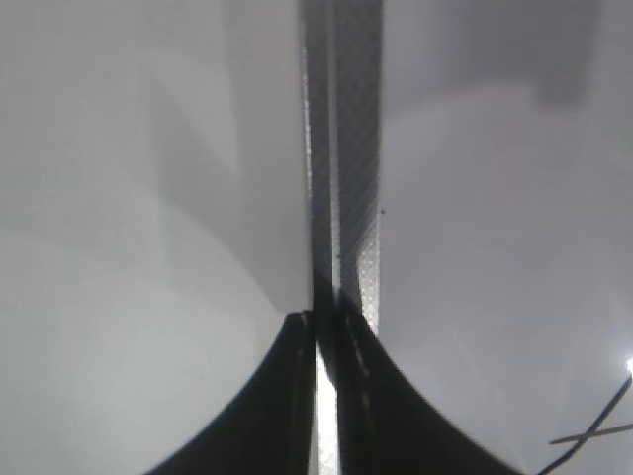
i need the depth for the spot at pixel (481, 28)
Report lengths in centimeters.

~10.8 centimeters

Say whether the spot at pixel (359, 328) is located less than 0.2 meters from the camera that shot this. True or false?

True

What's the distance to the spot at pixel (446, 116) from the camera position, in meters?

~0.117 meters

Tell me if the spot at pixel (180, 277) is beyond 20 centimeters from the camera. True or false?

False

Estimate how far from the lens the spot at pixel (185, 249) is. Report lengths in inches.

~5.1 inches

